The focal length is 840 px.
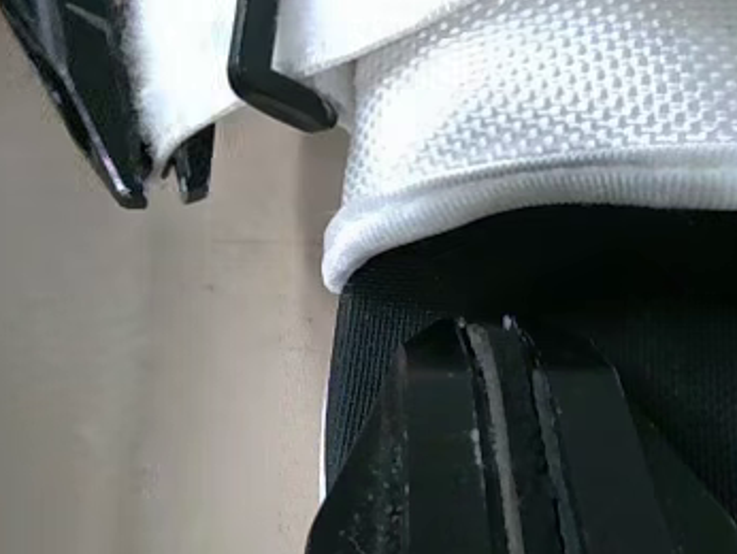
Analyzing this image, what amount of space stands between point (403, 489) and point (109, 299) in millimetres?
95

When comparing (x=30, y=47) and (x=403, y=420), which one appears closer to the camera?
(x=403, y=420)

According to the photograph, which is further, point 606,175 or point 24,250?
point 24,250

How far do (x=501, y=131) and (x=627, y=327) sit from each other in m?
0.03

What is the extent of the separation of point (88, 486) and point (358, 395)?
49mm

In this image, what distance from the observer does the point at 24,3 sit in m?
0.10

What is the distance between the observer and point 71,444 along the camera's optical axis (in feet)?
0.43

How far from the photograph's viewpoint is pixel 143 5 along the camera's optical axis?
10.4 cm

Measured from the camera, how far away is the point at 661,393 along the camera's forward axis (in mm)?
90

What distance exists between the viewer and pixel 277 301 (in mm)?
135

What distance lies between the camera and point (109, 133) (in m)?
0.11

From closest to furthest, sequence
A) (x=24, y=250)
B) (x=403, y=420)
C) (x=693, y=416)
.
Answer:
1. (x=403, y=420)
2. (x=693, y=416)
3. (x=24, y=250)

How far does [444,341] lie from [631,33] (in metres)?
0.04

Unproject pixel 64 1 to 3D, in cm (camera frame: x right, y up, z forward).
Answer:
(-3.7, 3.4, 10.4)

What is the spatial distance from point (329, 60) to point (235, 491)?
6.3cm

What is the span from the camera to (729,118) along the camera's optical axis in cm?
7.8

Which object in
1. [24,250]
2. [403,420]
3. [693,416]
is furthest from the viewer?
[24,250]

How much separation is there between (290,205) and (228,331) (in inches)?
0.97

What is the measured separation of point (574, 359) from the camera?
0.08 m

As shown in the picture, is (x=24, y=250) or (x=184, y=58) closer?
(x=184, y=58)

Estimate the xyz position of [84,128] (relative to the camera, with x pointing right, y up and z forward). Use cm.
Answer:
(-3.5, 1.8, 10.5)

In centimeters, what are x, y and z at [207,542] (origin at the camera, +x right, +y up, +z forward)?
(-2.2, -3.7, 11.8)

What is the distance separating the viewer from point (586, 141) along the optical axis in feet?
0.26
